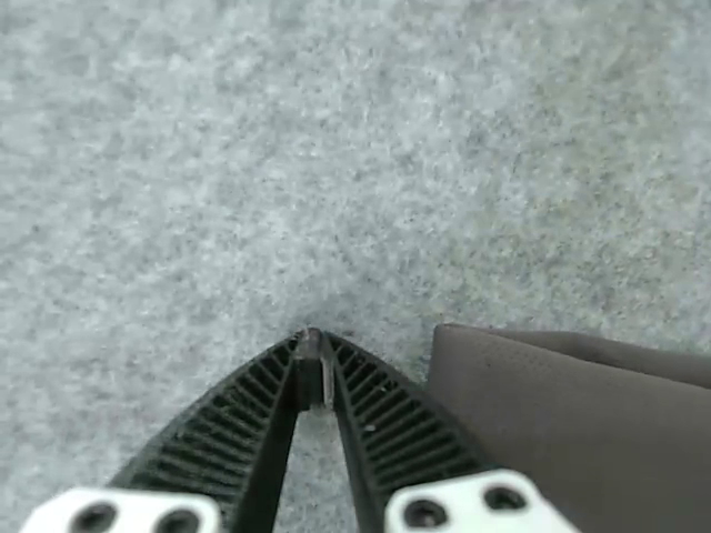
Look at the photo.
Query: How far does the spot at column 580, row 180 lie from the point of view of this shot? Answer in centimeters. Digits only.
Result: 12.3
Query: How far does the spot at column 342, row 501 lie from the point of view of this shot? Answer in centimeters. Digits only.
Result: 12.8
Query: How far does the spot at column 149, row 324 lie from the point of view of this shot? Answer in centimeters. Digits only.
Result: 11.9
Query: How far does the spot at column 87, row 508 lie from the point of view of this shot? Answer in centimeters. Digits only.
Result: 7.1
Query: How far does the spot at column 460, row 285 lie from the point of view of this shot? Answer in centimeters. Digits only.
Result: 12.4
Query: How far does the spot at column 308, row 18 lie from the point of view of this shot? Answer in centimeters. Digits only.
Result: 11.4
